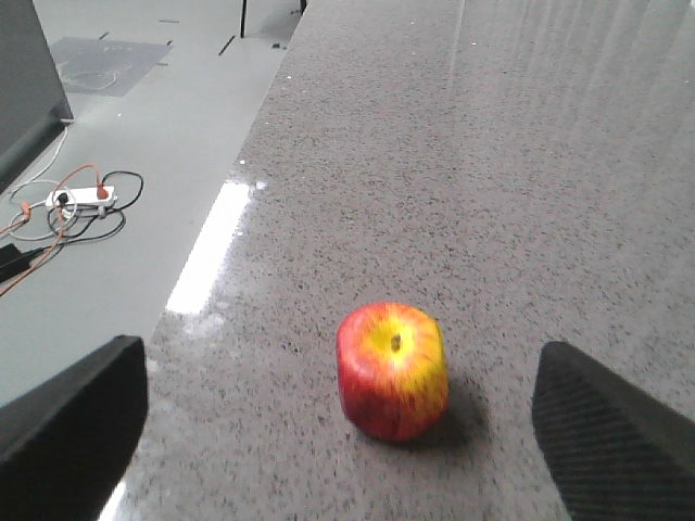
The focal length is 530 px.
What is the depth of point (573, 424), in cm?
10.4
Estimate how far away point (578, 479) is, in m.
0.103
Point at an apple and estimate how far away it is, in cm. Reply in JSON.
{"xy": [389, 347], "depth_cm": 29.6}
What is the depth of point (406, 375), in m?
0.281
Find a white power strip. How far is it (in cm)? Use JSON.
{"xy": [85, 195], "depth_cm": 185.1}
